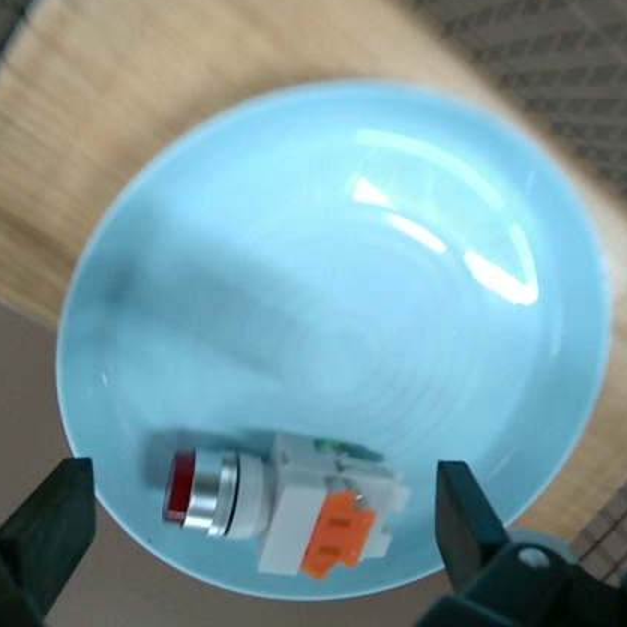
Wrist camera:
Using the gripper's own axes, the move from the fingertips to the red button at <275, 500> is 0.0 inches to the right, 0.8 inches down and 1.5 inches forward.
